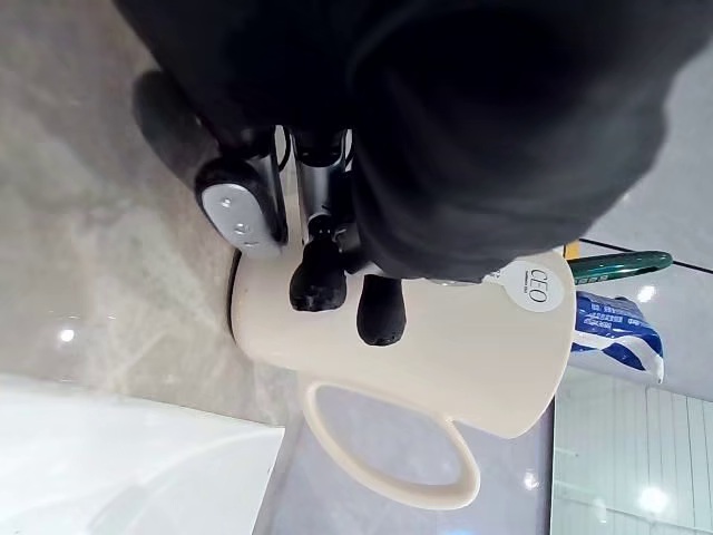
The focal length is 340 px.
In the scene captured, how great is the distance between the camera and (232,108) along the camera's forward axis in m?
0.071

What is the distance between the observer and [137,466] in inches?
5.56

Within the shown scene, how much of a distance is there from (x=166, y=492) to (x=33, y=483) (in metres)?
0.112

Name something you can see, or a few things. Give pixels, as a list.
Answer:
- green toothbrush (625, 265)

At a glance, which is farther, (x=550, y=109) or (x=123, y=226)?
(x=123, y=226)

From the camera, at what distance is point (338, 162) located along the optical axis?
0.089m

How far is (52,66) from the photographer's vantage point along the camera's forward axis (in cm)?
5.8

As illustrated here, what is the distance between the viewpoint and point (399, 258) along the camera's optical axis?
0.082m

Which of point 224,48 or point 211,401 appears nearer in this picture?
point 224,48

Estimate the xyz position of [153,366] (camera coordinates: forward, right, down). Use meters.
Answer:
(0.112, -0.070, 0.028)

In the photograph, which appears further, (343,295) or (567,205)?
(343,295)

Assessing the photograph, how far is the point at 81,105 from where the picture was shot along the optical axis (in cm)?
6.5

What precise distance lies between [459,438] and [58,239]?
15.6 cm

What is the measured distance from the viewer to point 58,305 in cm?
7.5

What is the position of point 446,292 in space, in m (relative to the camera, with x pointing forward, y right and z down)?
(0.129, 0.031, 0.005)

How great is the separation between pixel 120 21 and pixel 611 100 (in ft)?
0.284

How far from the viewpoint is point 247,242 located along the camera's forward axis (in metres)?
0.110
